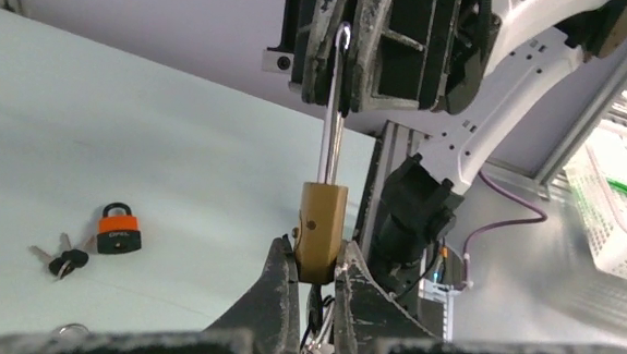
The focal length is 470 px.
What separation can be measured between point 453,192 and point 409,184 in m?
0.05

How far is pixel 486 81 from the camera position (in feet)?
1.64

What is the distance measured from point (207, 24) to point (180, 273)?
476 mm

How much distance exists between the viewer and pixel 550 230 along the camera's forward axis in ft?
2.45

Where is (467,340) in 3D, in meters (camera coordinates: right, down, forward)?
(0.011, 0.012, 0.033)

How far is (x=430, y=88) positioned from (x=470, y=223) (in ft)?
1.86

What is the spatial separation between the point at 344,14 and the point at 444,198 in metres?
0.40

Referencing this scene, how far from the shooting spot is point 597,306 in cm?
64.5

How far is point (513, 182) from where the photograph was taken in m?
0.82

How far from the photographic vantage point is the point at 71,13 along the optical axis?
0.88 m

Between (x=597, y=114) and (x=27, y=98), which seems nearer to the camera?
(x=27, y=98)

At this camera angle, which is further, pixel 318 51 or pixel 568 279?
pixel 568 279

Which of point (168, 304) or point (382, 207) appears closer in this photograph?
point (168, 304)

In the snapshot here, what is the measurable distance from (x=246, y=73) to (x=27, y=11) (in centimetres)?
43.0

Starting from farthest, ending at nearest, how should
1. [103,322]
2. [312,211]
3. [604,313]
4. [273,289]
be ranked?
1. [604,313]
2. [103,322]
3. [312,211]
4. [273,289]

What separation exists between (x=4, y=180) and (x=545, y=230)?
30.30 inches

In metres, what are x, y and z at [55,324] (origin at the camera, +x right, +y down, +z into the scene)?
(-0.250, 0.143, 0.455)

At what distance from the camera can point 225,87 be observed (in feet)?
2.70

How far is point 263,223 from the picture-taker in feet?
2.02

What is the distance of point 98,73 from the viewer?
0.77 meters

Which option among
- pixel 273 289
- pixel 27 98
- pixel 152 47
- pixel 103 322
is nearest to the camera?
pixel 273 289

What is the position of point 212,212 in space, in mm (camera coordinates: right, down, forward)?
(-130, 47, 607)

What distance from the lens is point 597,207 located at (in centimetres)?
71.7
